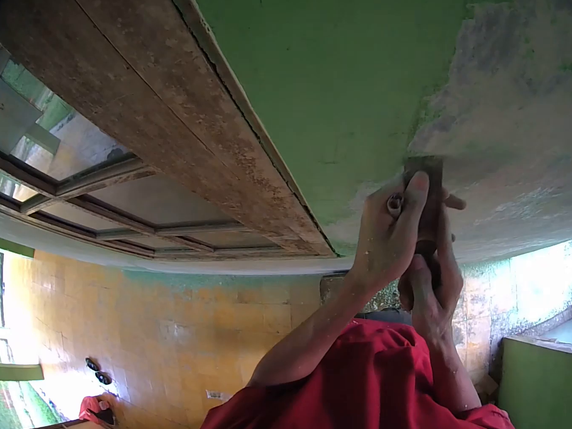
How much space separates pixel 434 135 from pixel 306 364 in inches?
11.85

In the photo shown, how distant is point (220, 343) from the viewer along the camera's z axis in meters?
1.670

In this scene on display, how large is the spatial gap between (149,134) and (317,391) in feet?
1.073

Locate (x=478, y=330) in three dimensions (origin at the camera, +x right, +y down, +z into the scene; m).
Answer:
(1.245, 0.784, 1.247)

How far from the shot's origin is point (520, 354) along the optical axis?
36.09 inches

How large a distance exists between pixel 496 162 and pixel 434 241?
0.355 ft

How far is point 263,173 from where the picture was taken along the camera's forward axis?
256 millimetres

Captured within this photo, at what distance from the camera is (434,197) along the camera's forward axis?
0.707 ft

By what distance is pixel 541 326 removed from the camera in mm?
1062

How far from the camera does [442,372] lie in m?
0.259

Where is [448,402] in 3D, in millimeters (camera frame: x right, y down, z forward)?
(231, 288, 258)

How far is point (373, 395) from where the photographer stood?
235 millimetres

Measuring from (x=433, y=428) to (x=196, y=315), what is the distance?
186.0 cm

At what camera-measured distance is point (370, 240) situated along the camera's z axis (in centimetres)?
23.2

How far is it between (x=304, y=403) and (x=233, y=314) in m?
1.597

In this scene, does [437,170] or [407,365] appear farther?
[407,365]

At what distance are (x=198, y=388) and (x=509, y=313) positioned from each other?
2.387 metres

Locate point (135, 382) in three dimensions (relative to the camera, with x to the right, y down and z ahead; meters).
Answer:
(-1.411, 1.419, 1.643)

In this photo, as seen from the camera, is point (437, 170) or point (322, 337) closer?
point (437, 170)

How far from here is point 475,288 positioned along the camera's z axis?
134.7 cm
